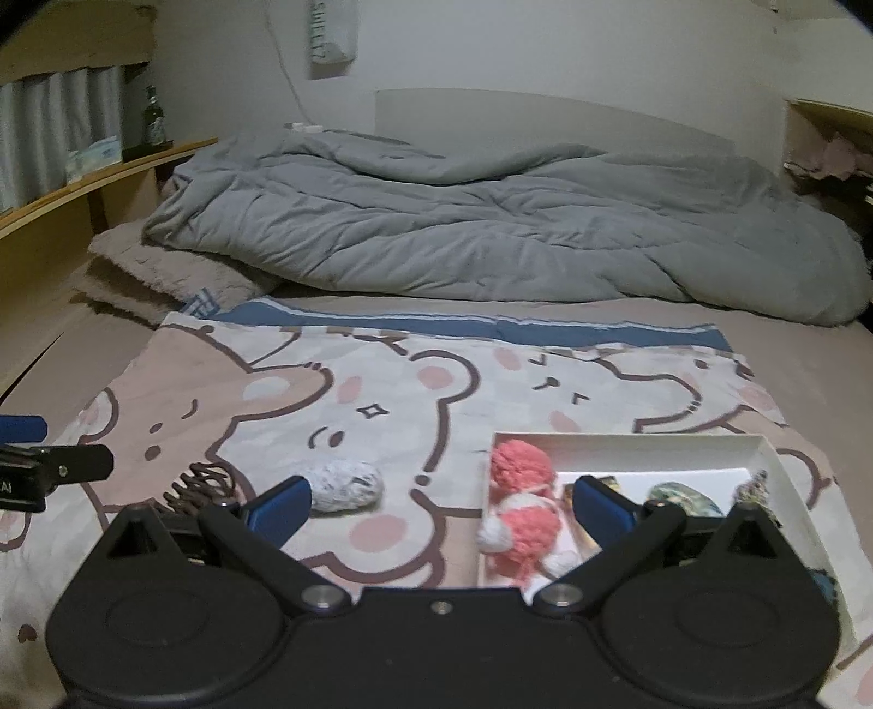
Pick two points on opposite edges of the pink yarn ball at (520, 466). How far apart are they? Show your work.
Physical size ≈ 5.7 cm
Edges: (490, 464), (554, 470)
Apparent size = √((554 - 490)² + (470 - 464)²) = 64 px
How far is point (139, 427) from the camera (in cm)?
41.8
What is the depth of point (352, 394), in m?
0.48
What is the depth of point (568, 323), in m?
0.64
